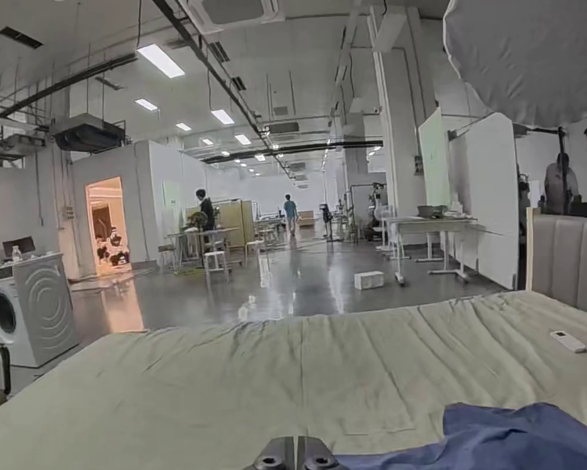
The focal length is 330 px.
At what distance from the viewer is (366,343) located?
37.69 inches

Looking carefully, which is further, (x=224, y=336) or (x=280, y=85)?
(x=280, y=85)

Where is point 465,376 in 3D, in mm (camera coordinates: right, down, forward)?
(416, 325, 679)

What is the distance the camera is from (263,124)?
28.112 ft

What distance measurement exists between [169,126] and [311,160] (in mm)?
3664

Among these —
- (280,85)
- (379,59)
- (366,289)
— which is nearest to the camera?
(366,289)

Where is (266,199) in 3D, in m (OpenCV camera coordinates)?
(-0.661, -0.869, 8.167)

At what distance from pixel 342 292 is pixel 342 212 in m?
4.529

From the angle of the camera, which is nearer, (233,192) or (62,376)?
(62,376)

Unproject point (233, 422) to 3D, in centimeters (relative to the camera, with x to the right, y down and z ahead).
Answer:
(-12.6, 38.3, 60.3)

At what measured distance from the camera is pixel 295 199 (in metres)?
8.156

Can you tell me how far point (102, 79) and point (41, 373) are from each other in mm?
6886

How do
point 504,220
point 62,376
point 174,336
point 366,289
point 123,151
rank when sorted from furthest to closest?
point 123,151, point 366,289, point 504,220, point 174,336, point 62,376

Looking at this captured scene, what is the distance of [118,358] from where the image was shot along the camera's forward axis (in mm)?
1008

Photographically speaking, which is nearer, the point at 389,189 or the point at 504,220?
the point at 504,220

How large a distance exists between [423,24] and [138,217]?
25.269 feet

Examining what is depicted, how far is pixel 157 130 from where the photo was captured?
7822 millimetres

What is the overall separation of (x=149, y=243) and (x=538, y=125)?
735.8cm

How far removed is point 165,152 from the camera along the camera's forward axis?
764.6 cm

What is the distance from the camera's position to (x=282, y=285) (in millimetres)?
4354

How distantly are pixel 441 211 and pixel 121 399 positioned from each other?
13.056 ft

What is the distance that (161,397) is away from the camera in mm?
725

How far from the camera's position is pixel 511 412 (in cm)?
49.6
